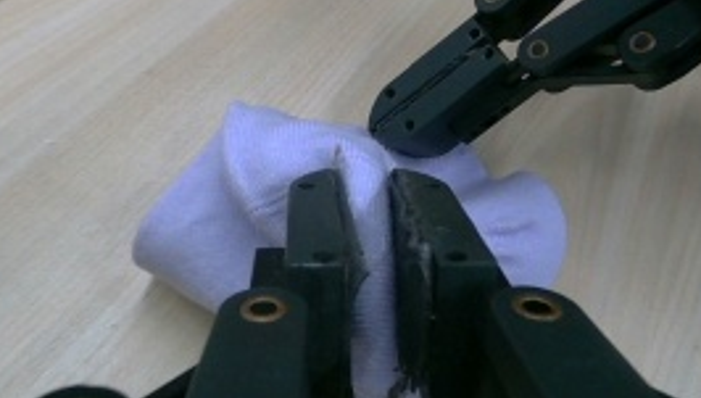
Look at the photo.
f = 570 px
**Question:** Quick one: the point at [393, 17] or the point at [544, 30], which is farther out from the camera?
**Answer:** the point at [393, 17]

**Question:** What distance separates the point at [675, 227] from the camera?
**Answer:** The camera is 20.4 cm from the point at [675, 227].

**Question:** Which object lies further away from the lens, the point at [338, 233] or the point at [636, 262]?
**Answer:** The point at [636, 262] is the farther one.

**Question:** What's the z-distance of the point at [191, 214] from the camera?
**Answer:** Its depth is about 10.6 cm.

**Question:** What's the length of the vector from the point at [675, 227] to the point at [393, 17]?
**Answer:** Close to 12.6 cm.

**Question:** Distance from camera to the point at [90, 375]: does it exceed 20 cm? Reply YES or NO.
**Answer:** NO

